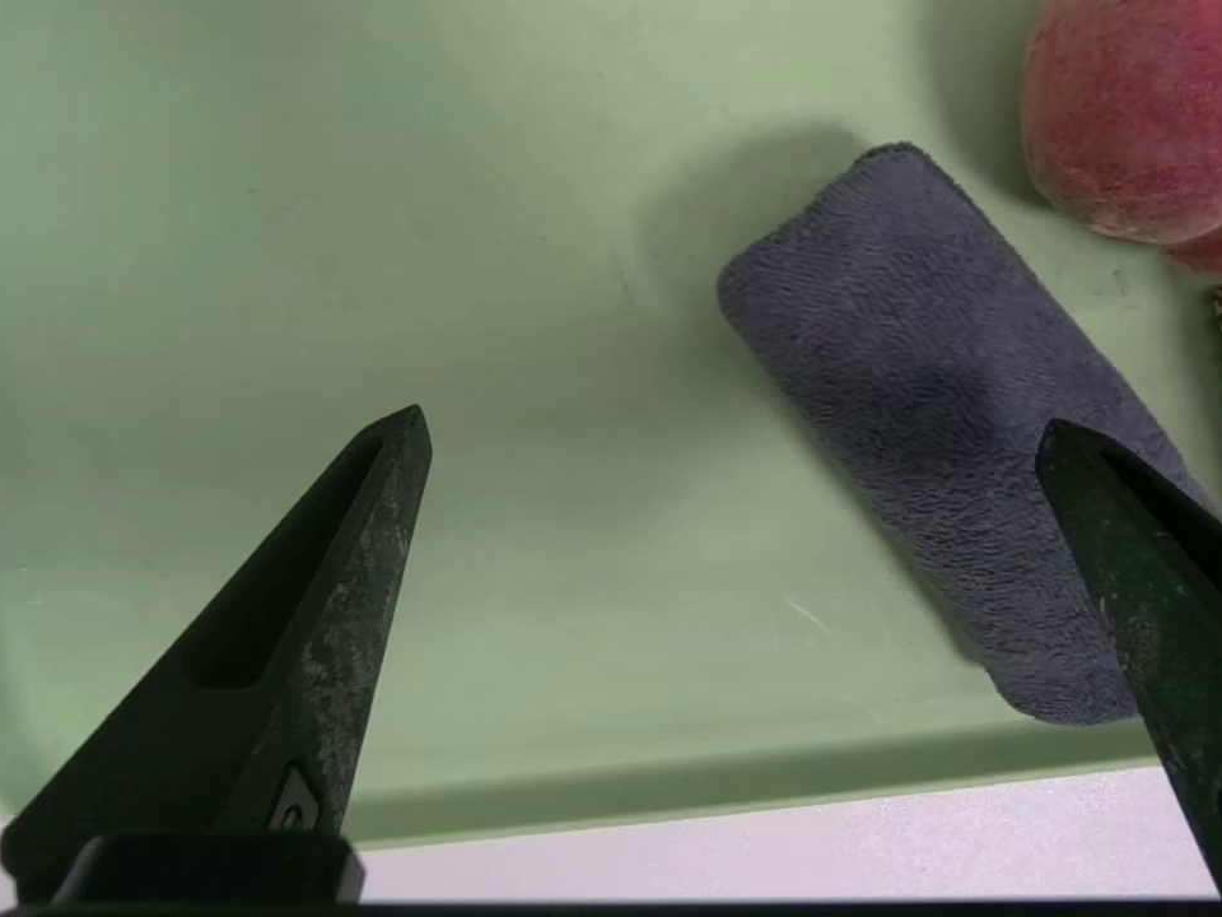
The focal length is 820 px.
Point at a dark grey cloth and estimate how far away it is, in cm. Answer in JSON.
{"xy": [908, 333], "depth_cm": 14.1}
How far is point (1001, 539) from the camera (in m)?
0.150
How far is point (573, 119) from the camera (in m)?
0.175
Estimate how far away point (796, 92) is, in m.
0.175
